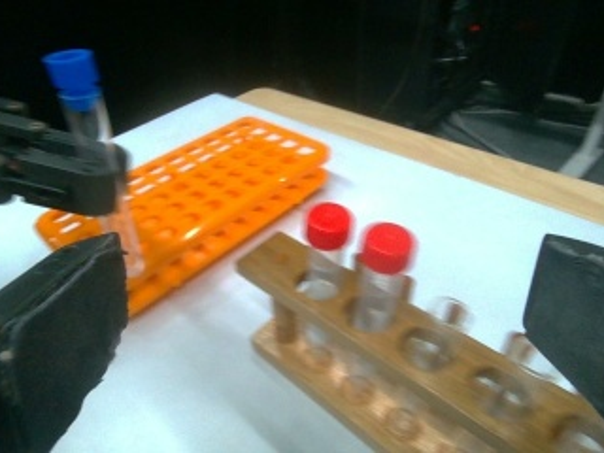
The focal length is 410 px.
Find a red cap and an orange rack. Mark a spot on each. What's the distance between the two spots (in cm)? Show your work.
Red cap: pixel (329, 214), depth ≈ 17.5 cm
Orange rack: pixel (225, 184), depth ≈ 35.7 cm
Offset in the image plane ≈ 7.6 cm
Depth offset = 35.7 − 17.5 = 18.2 cm
Distance = √(offset in the image plane² + depth offset²) = √(7.6² + 18.2²) = 19.7 cm
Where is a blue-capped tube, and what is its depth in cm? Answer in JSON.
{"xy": [70, 65], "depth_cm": 15.8}
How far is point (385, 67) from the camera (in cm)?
150.6
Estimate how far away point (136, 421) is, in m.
0.248
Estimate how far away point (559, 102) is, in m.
1.880
